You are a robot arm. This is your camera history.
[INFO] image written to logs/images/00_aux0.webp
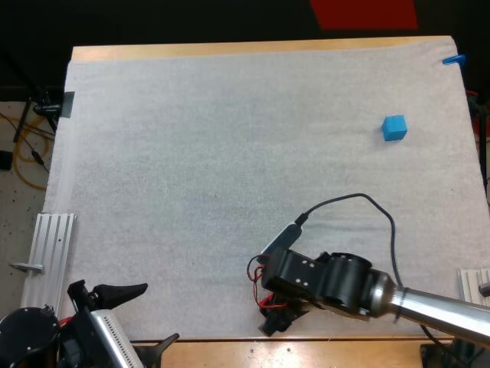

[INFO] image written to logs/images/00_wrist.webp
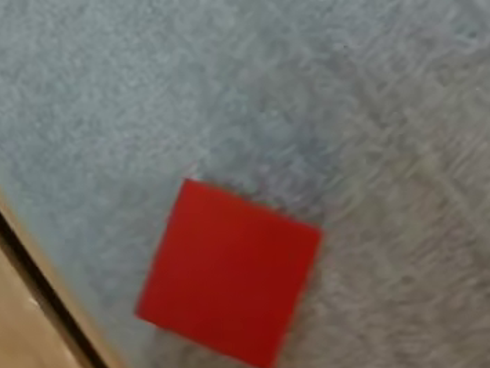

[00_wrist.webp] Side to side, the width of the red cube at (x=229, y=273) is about 3.9 cm.
